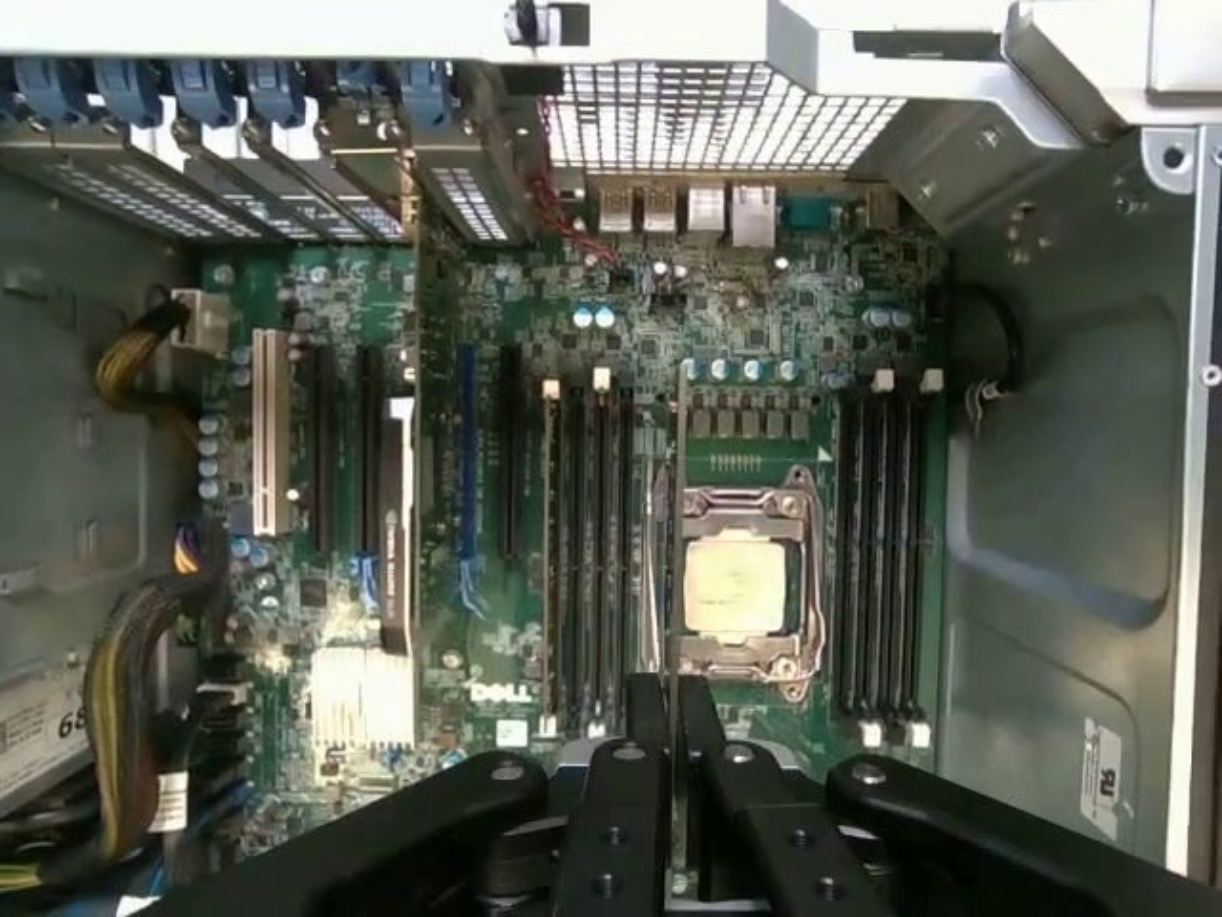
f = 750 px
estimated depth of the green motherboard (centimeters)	30.8
